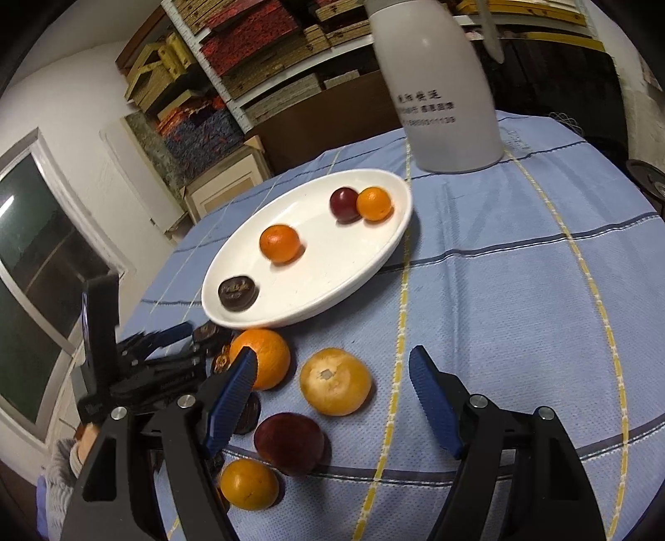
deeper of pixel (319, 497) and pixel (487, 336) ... Pixel (487, 336).
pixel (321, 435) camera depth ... 127 mm.
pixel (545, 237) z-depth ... 159 mm.
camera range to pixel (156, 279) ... 531 mm.
